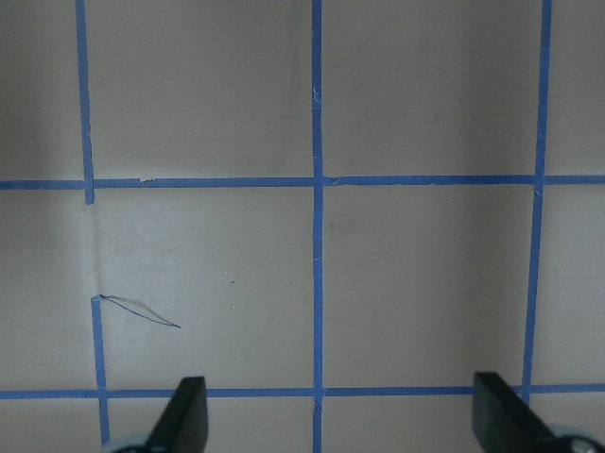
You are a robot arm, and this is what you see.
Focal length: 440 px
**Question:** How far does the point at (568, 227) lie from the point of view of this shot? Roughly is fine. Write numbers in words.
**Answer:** Four hundred eighty-one millimetres.

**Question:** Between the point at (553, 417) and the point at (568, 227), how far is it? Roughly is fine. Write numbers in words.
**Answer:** Two hundred twenty-three millimetres.

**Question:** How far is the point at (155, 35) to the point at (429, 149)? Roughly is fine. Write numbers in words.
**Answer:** Three hundred ten millimetres.

